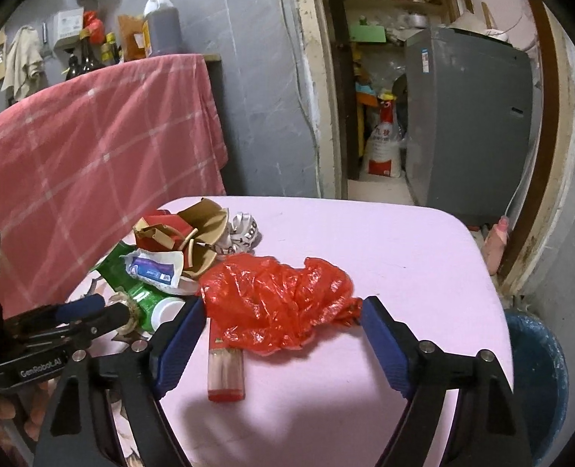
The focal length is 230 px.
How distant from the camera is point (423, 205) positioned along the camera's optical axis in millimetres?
884

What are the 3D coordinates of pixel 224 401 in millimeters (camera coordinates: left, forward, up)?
(38, 112, -103)

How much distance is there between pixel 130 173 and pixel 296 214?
0.26 metres

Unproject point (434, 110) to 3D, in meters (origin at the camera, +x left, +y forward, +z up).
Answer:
(-0.540, 0.640, 0.446)

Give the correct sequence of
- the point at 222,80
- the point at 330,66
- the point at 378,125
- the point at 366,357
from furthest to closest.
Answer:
the point at 378,125, the point at 222,80, the point at 330,66, the point at 366,357

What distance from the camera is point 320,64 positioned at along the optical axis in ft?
1.32

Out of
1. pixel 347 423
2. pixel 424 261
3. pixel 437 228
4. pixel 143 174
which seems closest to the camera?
pixel 347 423

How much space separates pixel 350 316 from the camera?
0.430ft

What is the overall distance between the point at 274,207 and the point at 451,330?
0.761 ft

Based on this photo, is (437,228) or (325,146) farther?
(325,146)

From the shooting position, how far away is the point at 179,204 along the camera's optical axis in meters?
0.34

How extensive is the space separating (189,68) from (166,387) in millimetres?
509

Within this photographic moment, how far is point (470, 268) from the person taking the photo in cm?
16.1

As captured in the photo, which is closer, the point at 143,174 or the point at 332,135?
the point at 143,174

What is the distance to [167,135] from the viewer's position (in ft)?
1.14

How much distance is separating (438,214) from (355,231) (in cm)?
10.8

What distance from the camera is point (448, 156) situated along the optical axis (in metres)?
0.70

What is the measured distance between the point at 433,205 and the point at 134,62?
1.08 metres

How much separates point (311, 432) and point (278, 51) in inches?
23.41

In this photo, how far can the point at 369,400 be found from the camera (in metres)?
0.10

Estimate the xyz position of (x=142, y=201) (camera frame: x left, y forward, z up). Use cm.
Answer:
(23.6, 32.5, 5.3)

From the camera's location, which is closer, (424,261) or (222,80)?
(424,261)

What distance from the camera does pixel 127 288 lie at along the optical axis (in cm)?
19.3
